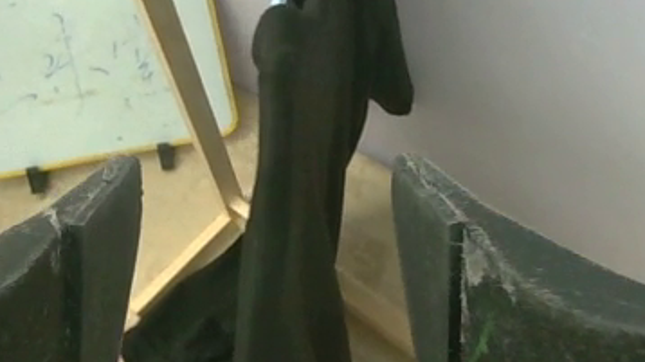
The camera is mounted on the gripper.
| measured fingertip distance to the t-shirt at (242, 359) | 83mm |
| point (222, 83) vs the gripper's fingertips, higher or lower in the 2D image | higher |
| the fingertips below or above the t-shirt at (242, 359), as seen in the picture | above |
